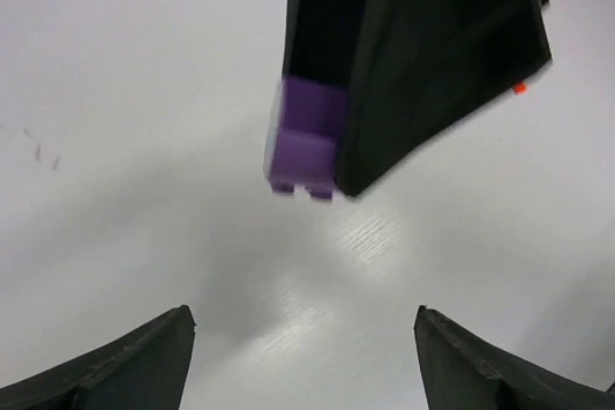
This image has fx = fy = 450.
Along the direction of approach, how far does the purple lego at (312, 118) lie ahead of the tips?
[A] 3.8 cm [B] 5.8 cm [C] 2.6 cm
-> [B]
